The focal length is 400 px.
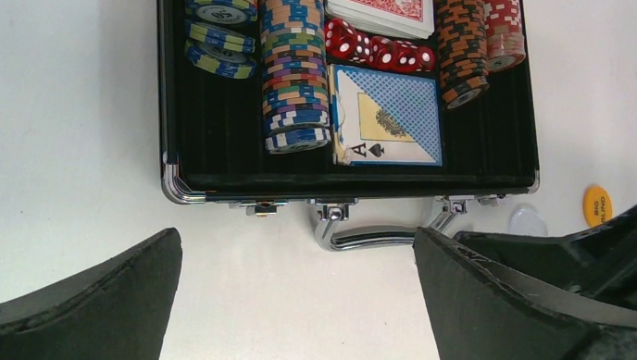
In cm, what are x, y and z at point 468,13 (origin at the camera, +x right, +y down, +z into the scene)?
(11.0, -12.3, 29.9)

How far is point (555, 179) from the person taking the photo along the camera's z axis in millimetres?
410

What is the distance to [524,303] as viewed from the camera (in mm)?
79

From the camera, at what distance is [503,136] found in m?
0.347

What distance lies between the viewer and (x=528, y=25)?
41.3 centimetres

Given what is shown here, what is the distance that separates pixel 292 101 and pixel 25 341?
0.177 meters

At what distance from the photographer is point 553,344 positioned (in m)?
0.069

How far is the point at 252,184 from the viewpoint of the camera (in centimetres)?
21.4

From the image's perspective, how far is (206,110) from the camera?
233mm

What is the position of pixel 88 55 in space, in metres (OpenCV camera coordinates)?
(-0.126, -0.069, 0.213)

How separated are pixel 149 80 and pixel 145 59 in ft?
0.040

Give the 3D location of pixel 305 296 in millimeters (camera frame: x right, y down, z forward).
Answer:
(-9, 77, 261)

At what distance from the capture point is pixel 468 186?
0.296 m

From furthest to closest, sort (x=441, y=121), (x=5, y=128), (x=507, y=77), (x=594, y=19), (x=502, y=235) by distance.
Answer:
1. (x=594, y=19)
2. (x=507, y=77)
3. (x=441, y=121)
4. (x=502, y=235)
5. (x=5, y=128)

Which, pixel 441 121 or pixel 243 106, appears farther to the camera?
pixel 441 121

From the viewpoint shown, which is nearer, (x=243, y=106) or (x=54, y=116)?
(x=54, y=116)

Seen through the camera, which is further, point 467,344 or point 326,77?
point 326,77

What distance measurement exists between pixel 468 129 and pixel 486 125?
2.6 cm

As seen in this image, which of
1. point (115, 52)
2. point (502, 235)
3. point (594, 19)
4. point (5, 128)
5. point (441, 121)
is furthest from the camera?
point (594, 19)

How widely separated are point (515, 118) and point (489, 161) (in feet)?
0.137

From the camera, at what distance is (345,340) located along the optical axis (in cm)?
27.3

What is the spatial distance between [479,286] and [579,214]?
15.87 inches

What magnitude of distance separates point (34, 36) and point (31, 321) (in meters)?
0.196
